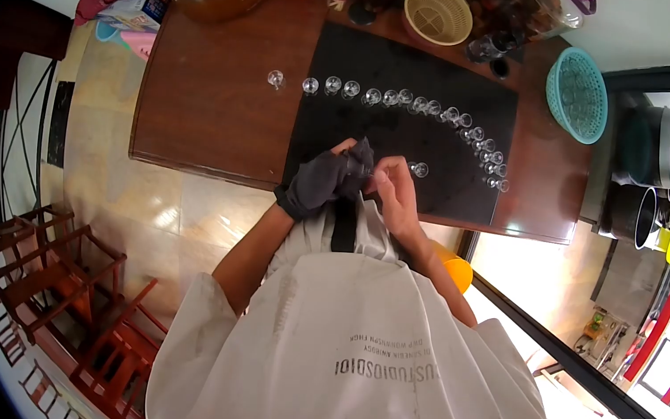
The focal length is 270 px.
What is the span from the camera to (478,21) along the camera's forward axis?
454 millimetres

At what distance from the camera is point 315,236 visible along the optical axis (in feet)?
1.250

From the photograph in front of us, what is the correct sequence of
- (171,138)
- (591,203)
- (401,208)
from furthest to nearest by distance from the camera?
(591,203), (171,138), (401,208)

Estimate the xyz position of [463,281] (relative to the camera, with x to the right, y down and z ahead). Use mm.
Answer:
(586, 346, 1141)

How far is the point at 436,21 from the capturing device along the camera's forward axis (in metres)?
0.506

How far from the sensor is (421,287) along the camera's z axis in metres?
0.335

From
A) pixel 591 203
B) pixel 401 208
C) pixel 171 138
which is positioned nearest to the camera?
pixel 401 208

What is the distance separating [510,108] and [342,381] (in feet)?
2.426

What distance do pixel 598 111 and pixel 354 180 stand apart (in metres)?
0.839

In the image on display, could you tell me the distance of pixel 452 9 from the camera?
0.475 metres

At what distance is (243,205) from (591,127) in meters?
1.532

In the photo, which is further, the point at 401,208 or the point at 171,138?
the point at 171,138

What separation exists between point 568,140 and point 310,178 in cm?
88.2

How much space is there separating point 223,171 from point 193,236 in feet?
3.215

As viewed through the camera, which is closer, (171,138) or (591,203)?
(171,138)

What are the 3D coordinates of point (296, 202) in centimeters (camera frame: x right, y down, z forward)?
(-5.2, -0.9, 36.9)

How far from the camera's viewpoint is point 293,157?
1.871ft

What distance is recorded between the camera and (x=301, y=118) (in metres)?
0.549

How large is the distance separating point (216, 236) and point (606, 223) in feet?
5.888

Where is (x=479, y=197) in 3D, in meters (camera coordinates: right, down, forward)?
(0.364, -0.026, 0.621)

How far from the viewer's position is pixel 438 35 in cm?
51.4

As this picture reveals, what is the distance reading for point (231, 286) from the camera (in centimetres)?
34.4
